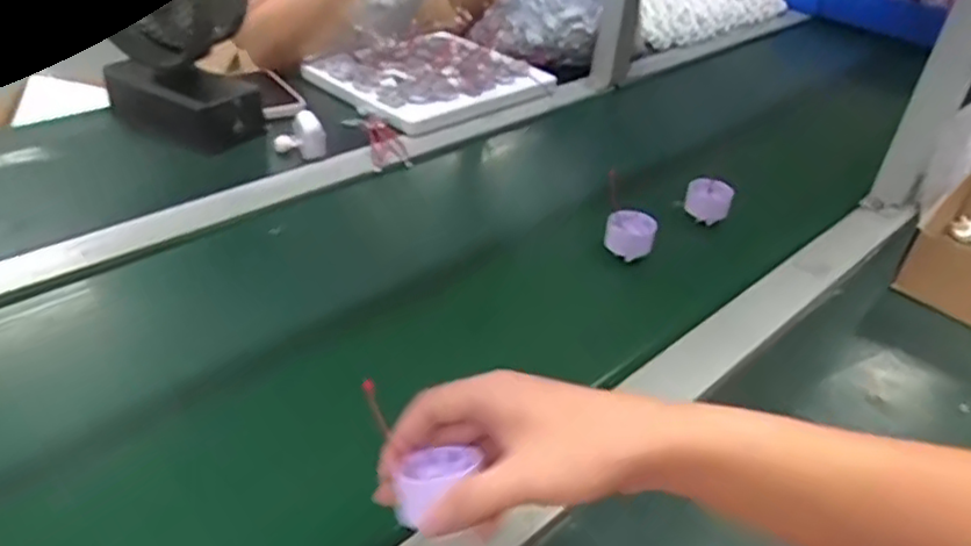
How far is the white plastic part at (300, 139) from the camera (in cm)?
83.9
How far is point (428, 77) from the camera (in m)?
1.006
